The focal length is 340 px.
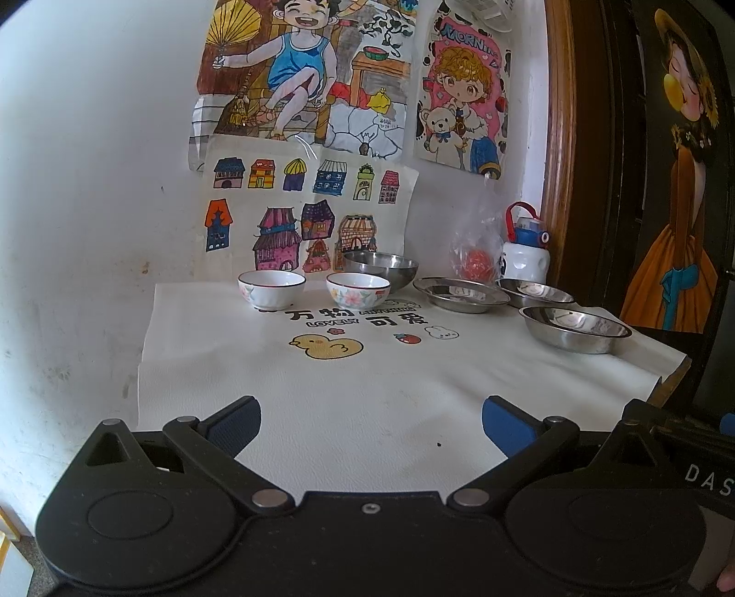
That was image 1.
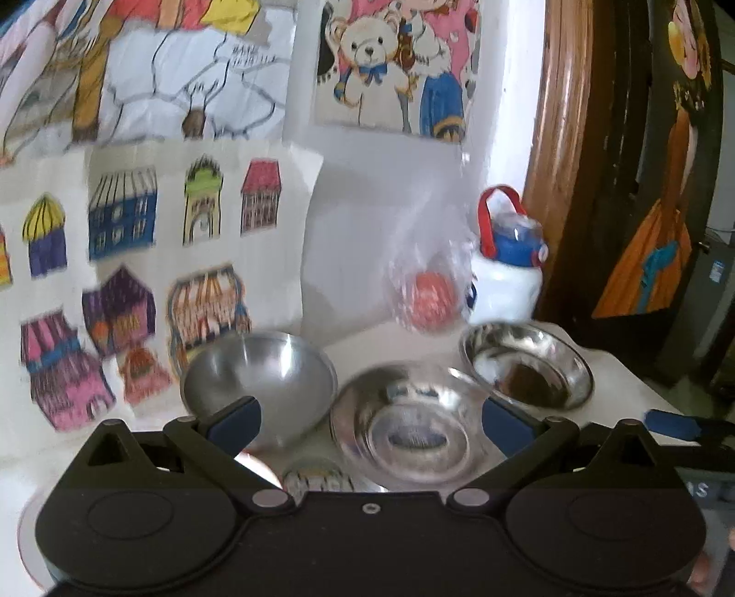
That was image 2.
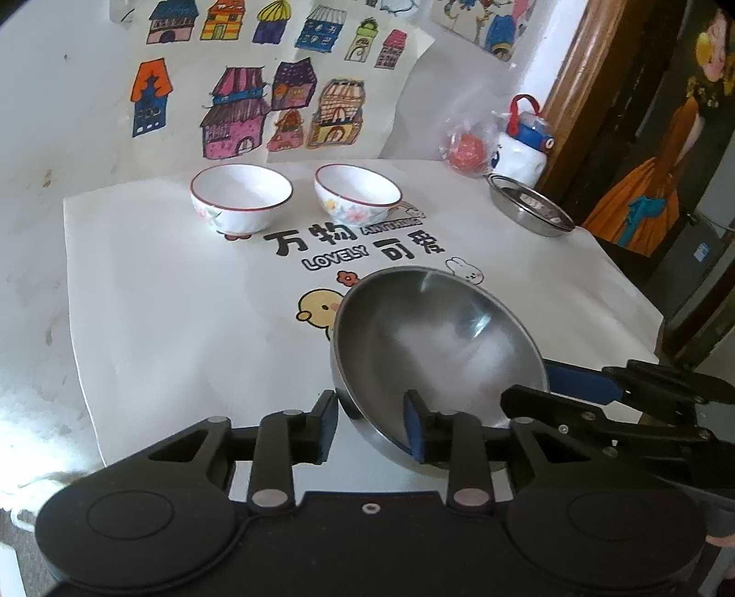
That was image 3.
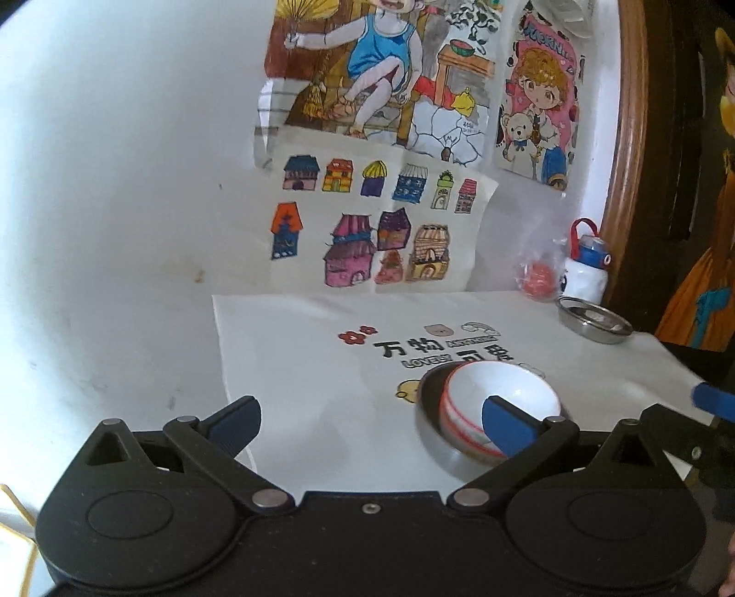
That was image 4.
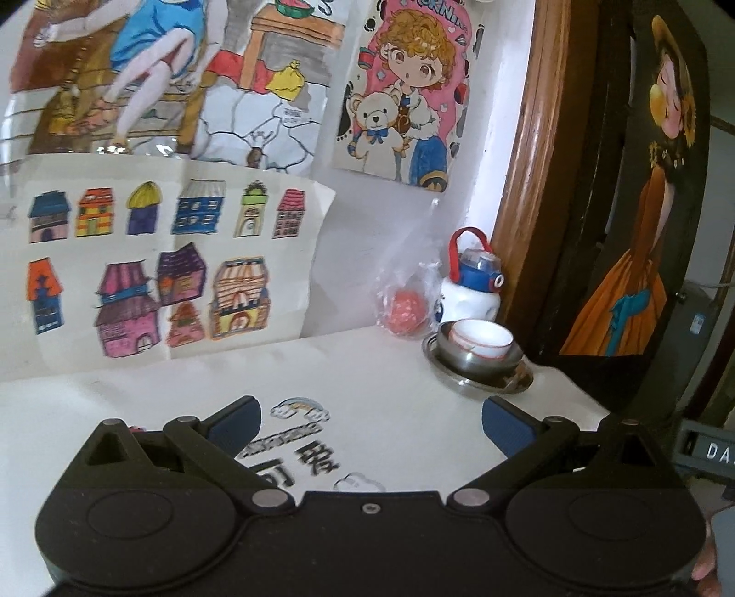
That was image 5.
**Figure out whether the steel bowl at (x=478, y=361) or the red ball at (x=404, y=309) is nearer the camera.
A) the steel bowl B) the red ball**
A) the steel bowl

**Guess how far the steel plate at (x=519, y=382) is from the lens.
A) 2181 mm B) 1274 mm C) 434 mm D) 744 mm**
C) 434 mm

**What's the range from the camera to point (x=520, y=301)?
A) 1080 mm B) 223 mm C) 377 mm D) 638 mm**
D) 638 mm

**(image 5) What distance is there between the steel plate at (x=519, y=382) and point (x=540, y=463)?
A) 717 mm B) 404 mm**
B) 404 mm

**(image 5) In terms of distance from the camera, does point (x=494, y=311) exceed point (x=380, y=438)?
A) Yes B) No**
A) Yes

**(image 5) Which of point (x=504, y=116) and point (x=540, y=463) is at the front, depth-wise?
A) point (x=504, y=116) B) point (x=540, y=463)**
B) point (x=540, y=463)

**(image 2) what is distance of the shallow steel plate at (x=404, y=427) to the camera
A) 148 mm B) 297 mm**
B) 297 mm

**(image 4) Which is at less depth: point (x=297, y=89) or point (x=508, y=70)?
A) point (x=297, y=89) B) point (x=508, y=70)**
A) point (x=297, y=89)

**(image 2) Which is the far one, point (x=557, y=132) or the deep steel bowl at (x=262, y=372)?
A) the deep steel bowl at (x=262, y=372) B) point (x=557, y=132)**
B) point (x=557, y=132)

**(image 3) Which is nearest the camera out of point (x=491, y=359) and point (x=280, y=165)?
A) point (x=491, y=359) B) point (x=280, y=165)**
A) point (x=491, y=359)

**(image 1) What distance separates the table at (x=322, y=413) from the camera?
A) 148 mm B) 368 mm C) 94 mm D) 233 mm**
D) 233 mm

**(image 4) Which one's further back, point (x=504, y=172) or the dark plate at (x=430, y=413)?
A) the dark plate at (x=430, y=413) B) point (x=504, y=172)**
B) point (x=504, y=172)

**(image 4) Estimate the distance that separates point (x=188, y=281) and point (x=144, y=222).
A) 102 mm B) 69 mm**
A) 102 mm

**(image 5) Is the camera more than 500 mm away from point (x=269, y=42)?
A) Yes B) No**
B) No

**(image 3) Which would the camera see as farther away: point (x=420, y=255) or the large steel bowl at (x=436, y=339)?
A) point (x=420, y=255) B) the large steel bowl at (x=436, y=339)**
A) point (x=420, y=255)

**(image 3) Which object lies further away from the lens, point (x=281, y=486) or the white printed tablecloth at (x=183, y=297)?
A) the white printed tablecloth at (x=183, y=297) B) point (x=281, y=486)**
A) the white printed tablecloth at (x=183, y=297)

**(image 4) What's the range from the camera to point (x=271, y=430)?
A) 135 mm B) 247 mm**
B) 247 mm

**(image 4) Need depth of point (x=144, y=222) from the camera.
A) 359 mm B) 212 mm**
A) 359 mm

